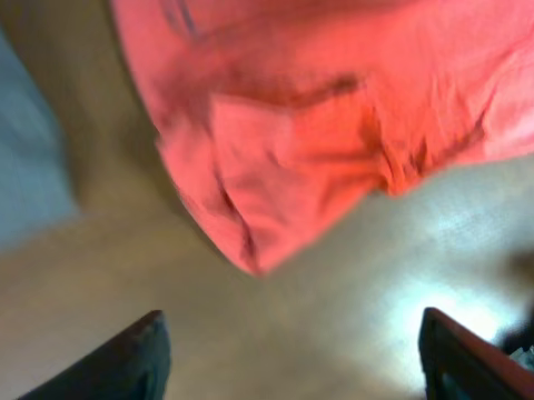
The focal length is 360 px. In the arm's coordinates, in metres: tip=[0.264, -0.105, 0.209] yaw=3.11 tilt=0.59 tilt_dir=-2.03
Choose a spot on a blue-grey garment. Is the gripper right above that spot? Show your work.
Blue-grey garment: pixel (5, 190)
Spot straight below the gripper: (227, 258)
Gap right in the image ≈ -0.143 m
Gap up in the image ≈ 0.048 m
Image right, in the arm's axes = (cos(yaw), sin(yaw)) = (cos(3.11), sin(3.11)) = (-1.000, 0.032)
Image up, in the arm's axes = (-sin(yaw), cos(yaw)) = (-0.032, -1.000)
Move = gap right * image right + gap up * image up = -0.143 * (-1.000, 0.032) + 0.048 * (-0.032, -1.000) = (0.141, -0.053) m
Goal = tip + move = (0.264, -0.105) + (0.141, -0.053) = (0.405, -0.158) m
Distance to move = sqrt(0.141^2 + (-0.053)^2) = 0.151 m
Lined up (within 0.02 m)? 0.151 >= 0.02, so no
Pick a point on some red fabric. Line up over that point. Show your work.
Red fabric: pixel (322, 99)
Spot straight below the gripper: (227, 258)
Gap right in the image ≈ 0.082 m
Gap up in the image ≈ 0.145 m
Image right, in the arm's axes = (cos(yaw), sin(yaw)) = (cos(3.11), sin(3.11)) = (-1.000, 0.032)
Image up, in the arm's axes = (-sin(yaw), cos(yaw)) = (-0.032, -1.000)
Move = gap right * image right + gap up * image up = 0.082 * (-1.000, 0.032) + 0.145 * (-0.032, -1.000) = (-0.087, -0.142) m
Goal = tip + move = (0.264, -0.105) + (-0.087, -0.142) = (0.177, -0.247) m
Distance to move = sqrt((-0.087)^2 + (-0.142)^2) = 0.167 m
Lined up before the move (within 0.02 m)? 0.167 >= 0.02, so no
